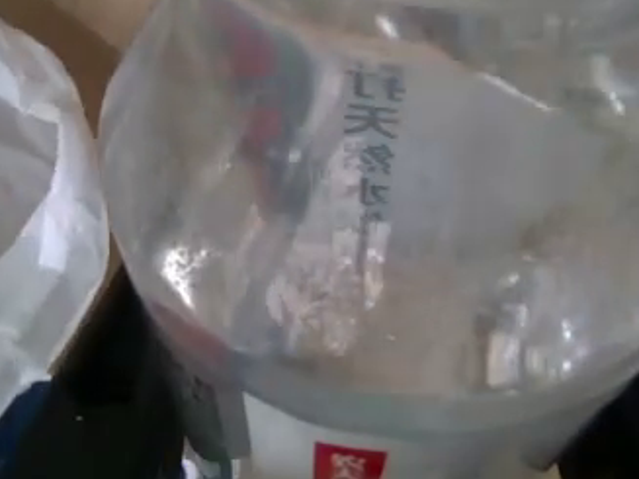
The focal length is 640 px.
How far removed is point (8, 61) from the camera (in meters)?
0.333

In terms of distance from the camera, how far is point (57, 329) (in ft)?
1.115

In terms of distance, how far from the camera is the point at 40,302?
335 mm

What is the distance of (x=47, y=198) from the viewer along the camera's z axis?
0.362 meters

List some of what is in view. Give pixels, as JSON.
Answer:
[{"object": "bottle", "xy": [415, 223]}]

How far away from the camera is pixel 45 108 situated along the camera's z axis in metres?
0.365
